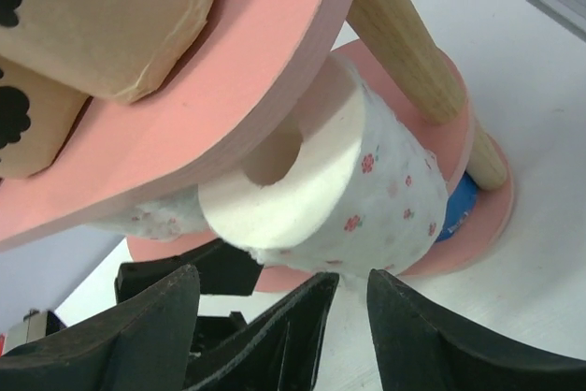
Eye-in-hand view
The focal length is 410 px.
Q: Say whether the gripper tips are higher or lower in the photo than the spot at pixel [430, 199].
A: Lower
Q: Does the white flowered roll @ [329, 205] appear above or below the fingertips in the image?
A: Above
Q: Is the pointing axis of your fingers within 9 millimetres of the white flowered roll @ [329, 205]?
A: No
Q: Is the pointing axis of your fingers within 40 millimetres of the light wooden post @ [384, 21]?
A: No
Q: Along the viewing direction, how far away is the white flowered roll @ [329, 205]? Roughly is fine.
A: 180 millimetres
